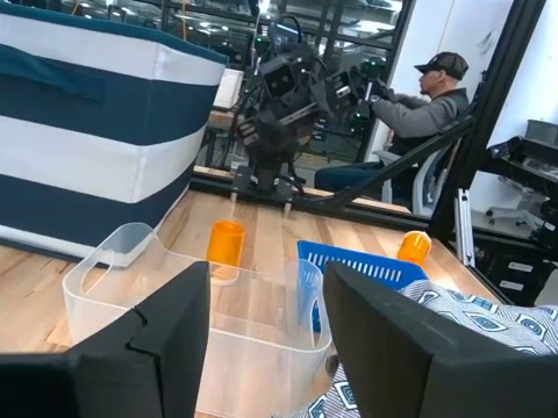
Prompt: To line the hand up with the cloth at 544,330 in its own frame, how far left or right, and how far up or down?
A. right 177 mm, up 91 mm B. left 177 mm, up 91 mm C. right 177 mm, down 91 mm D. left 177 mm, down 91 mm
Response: C.

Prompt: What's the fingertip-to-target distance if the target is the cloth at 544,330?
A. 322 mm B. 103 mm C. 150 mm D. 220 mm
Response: D.

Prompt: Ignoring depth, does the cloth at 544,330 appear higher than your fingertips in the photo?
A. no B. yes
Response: A.

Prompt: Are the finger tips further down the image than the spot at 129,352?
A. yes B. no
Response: B.

